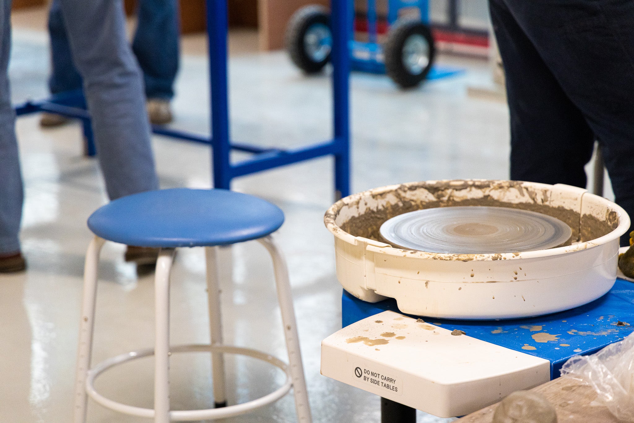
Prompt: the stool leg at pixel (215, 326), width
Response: 2 centimetres

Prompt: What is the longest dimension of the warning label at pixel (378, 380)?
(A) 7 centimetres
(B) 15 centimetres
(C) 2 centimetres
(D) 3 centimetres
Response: A

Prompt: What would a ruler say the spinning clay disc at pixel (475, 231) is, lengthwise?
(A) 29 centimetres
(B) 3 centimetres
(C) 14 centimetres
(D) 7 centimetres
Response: A

